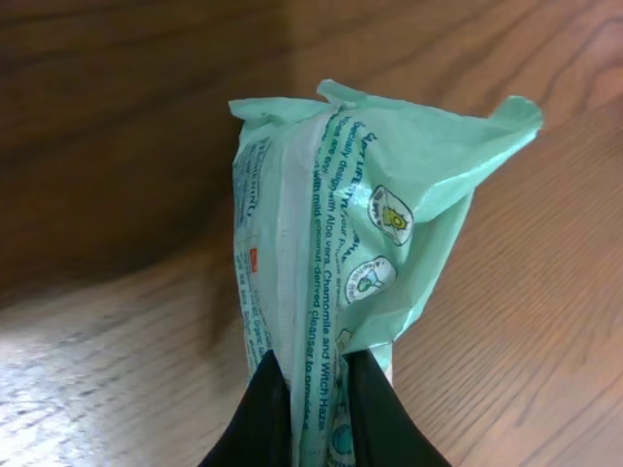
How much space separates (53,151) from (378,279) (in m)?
0.086

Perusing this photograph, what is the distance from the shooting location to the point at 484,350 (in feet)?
0.768

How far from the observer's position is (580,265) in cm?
27.8

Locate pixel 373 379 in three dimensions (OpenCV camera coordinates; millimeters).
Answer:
(11, 26, 75)

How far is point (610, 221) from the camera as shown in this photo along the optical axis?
0.290 metres

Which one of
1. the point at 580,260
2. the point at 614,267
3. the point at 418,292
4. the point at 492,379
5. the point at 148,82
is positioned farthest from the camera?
the point at 614,267

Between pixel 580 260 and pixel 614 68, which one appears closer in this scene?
pixel 614 68

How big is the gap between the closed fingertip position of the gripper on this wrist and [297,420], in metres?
0.023

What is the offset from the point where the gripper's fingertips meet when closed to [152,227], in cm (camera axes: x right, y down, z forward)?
(-4.5, -3.6, 2.6)

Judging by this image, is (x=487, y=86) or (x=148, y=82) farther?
(x=487, y=86)

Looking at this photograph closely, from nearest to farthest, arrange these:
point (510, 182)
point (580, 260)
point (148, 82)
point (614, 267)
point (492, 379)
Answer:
point (148, 82) → point (510, 182) → point (492, 379) → point (580, 260) → point (614, 267)

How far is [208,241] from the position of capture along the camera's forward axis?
13.2 cm

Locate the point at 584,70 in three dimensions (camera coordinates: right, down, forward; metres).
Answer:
(0.153, -0.091, 0.234)

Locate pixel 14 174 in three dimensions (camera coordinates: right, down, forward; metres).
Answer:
(-0.072, -0.014, 0.101)

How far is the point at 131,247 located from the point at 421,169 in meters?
0.083

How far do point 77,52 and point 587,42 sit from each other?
25.2cm

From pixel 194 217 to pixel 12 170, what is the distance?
0.154 ft

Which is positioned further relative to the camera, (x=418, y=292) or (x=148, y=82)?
(x=148, y=82)

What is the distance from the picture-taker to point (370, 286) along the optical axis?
79 millimetres

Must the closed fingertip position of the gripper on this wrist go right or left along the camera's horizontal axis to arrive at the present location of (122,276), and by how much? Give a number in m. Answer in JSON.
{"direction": "left", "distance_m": 0.053}

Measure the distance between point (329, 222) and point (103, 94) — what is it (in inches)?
2.94

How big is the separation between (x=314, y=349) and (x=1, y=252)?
3.30 inches

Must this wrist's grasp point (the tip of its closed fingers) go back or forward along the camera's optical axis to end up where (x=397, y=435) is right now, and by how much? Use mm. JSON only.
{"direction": "back", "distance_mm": 37}

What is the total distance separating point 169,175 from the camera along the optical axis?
0.121 metres

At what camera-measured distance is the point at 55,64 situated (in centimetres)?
10.1

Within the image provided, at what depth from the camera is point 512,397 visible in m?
0.261

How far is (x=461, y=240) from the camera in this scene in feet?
0.664
